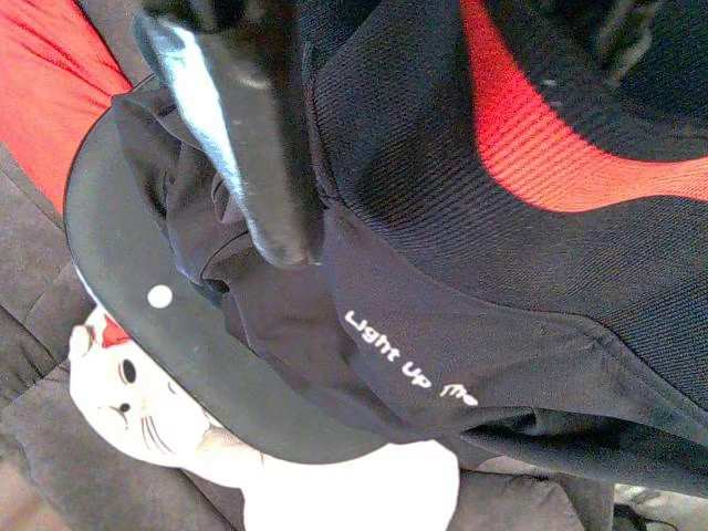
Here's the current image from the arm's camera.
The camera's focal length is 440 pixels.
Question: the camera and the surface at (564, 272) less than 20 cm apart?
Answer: yep

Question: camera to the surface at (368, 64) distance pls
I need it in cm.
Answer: 8.7 cm

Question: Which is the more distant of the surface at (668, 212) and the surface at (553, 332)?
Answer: the surface at (553, 332)

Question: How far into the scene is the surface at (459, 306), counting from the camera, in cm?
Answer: 12.3 cm

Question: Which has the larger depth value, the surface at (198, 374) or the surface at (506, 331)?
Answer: the surface at (198, 374)

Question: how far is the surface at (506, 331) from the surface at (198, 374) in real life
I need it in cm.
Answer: 35.1 cm

